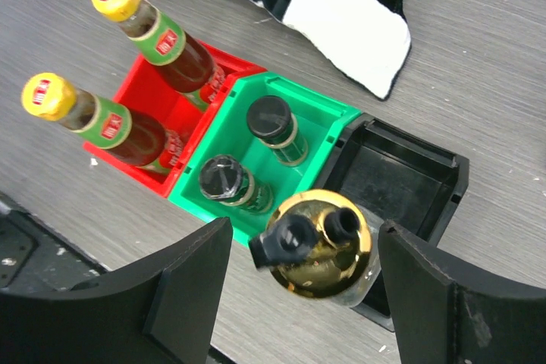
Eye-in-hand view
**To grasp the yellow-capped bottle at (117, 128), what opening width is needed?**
To grasp the yellow-capped bottle at (117, 128), the gripper must open about 3.8 cm.

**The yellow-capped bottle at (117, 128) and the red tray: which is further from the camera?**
Ranking the yellow-capped bottle at (117, 128) and the red tray by depth, the farther comes out as the red tray.

